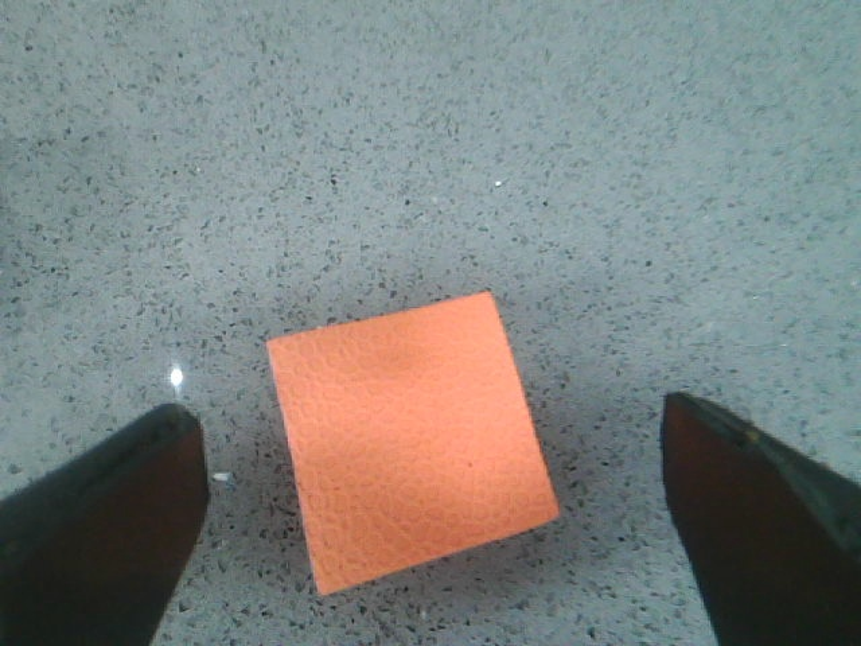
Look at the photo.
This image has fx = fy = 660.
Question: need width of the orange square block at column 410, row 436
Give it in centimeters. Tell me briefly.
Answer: 5.8 cm or so.

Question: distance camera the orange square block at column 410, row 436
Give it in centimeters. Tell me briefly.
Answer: Close to 15.8 cm.

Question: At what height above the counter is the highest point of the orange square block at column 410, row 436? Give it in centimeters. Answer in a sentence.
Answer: It reaches 6.1 cm.

